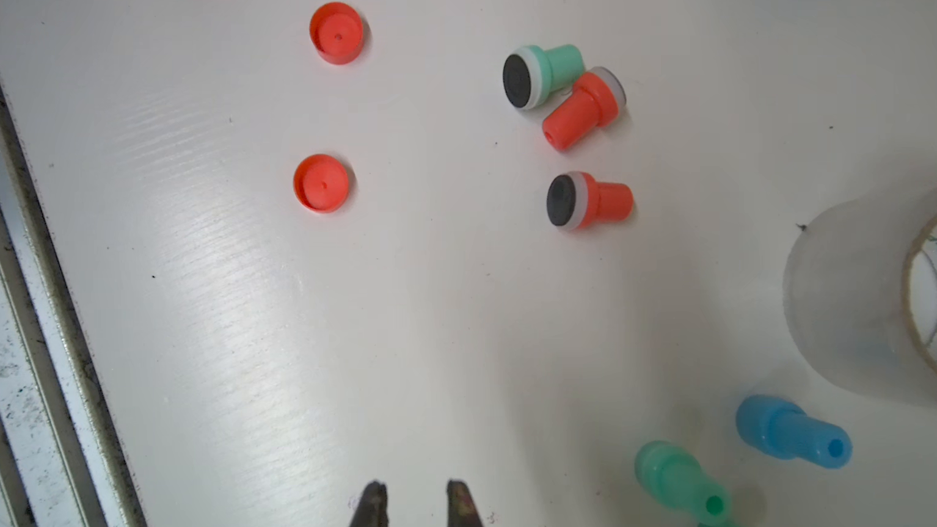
Give your best guess for how wide the blue capped stamp seen at (790, 433) is. Use cm. Answer in a sentence.
It measures about 2.4 centimeters.

How far back from the lens is the teal stamp seen at (543, 74) (cm)? Answer in a sentence.
I'd estimate 19.3 centimeters.

